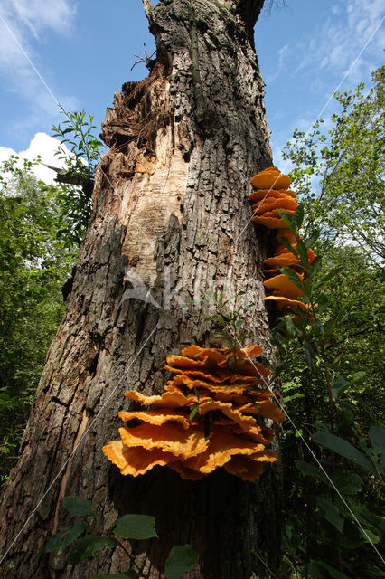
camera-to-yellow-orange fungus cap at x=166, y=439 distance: 686 mm
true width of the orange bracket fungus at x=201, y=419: 354 mm
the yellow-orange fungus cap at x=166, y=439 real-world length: 173 mm
